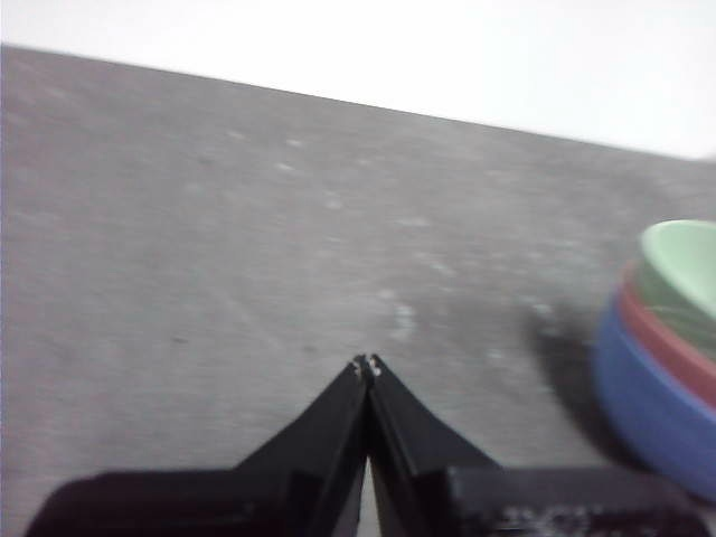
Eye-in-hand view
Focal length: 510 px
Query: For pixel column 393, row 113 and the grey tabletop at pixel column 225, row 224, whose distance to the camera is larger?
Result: That's pixel column 393, row 113.
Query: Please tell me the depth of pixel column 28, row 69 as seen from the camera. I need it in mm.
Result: 575 mm, roughly.
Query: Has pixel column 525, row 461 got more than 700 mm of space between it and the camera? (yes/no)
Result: no
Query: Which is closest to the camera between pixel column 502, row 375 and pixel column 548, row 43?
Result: The nearer one is pixel column 502, row 375.
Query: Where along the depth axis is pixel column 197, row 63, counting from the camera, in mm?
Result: It's 699 mm away.
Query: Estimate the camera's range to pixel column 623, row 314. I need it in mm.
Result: Roughly 276 mm.
